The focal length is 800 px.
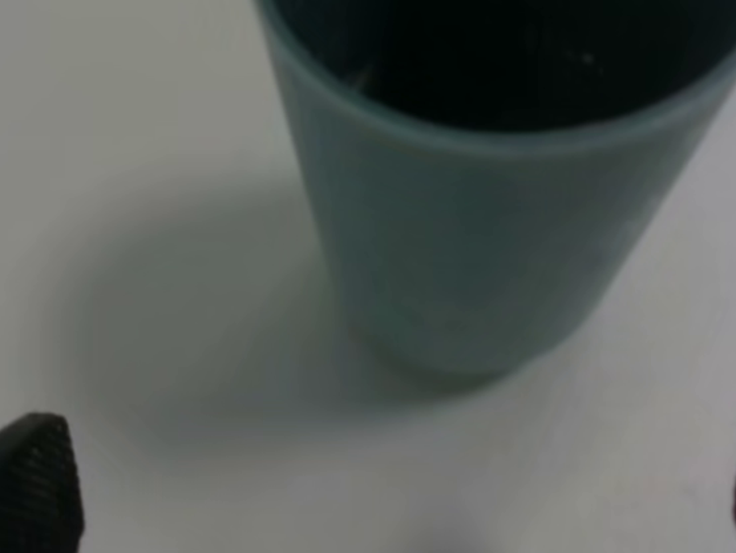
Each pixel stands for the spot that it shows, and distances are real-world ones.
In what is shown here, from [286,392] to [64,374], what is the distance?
45 mm

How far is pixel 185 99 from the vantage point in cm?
19.7

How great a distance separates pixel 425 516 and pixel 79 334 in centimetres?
7.9

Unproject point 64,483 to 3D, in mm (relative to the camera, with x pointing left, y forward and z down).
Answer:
(46, 121, 31)

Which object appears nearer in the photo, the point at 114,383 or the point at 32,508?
the point at 32,508

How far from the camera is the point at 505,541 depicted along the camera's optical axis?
0.144 meters

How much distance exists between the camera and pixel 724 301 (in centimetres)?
16.8

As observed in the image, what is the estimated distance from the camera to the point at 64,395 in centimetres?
15.9

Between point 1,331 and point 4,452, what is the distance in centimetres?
6.2

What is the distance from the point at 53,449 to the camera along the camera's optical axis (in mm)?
118

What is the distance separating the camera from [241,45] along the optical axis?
20.5 cm

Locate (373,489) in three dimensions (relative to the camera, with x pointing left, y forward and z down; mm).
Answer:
(-1, 149, 40)

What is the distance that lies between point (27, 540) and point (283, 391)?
0.059 meters

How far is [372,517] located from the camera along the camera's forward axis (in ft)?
0.482

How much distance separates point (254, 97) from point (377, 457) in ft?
0.309

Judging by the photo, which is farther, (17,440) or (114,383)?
(114,383)

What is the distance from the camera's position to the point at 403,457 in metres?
0.152

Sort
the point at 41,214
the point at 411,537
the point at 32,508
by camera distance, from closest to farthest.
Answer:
the point at 32,508 → the point at 411,537 → the point at 41,214

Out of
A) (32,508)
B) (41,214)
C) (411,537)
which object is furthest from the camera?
(41,214)

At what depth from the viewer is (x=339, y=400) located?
159mm

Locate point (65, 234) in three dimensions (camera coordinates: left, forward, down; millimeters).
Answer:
(67, 178, -9)

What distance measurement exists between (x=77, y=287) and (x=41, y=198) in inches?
1.02

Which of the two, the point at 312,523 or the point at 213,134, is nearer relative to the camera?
the point at 312,523
